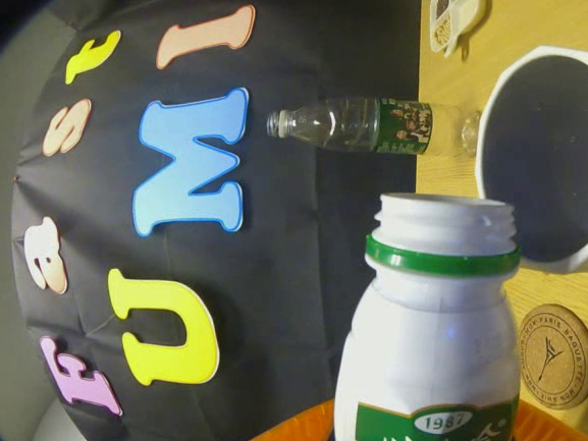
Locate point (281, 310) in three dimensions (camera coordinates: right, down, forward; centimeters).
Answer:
(-3.5, 21.4, 68.3)

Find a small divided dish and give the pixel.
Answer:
(457, 5)

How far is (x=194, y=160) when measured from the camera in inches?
28.18

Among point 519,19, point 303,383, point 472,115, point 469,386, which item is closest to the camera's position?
point 469,386

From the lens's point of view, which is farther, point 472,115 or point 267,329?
point 267,329

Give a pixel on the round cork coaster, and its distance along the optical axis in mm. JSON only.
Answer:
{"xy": [558, 356], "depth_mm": 154}

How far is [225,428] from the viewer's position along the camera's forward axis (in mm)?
671

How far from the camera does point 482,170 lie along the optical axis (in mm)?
103

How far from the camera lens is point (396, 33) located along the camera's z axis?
0.686 m

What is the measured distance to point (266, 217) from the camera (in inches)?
27.34

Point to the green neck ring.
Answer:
(442, 262)

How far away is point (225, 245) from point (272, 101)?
37.1cm

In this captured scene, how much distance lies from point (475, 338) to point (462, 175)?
1.235 ft

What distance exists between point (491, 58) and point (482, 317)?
1.222 ft

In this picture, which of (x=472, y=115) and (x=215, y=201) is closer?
(x=472, y=115)

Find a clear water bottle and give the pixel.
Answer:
(365,125)

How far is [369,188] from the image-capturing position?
0.677 metres

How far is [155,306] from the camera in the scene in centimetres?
71.1

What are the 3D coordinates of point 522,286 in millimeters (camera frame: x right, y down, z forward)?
(187, 63, 220)

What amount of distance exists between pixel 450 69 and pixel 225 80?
518 millimetres

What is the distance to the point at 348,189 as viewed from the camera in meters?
0.682
